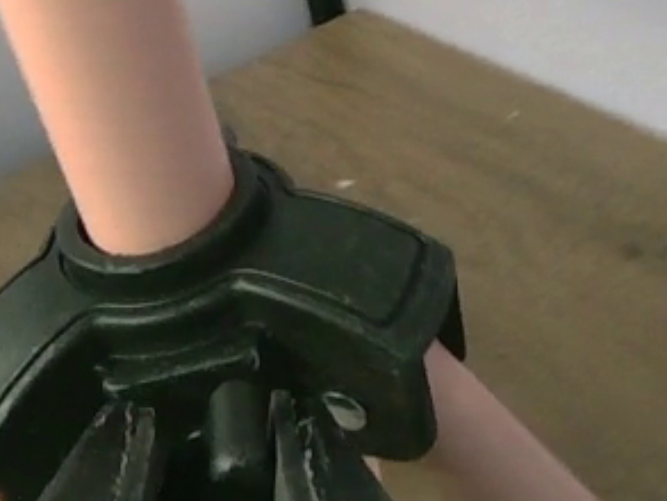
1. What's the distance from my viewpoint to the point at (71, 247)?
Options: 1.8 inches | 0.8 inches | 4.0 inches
4.0 inches
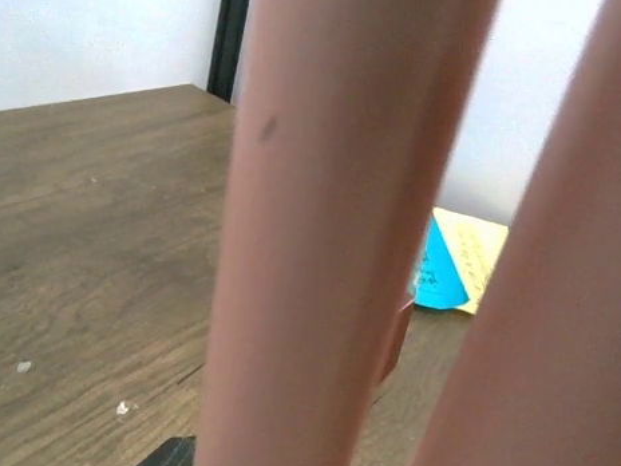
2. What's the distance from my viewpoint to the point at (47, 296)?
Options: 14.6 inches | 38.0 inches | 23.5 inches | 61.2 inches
14.6 inches
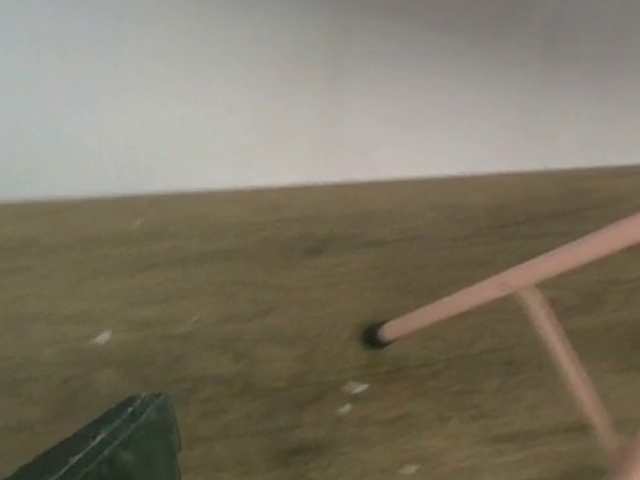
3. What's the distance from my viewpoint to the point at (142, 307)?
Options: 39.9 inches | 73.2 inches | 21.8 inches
21.8 inches
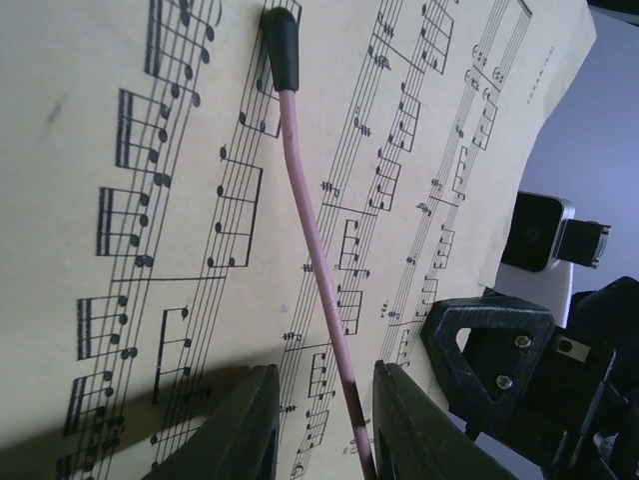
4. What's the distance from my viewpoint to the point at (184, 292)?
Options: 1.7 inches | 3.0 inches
3.0 inches
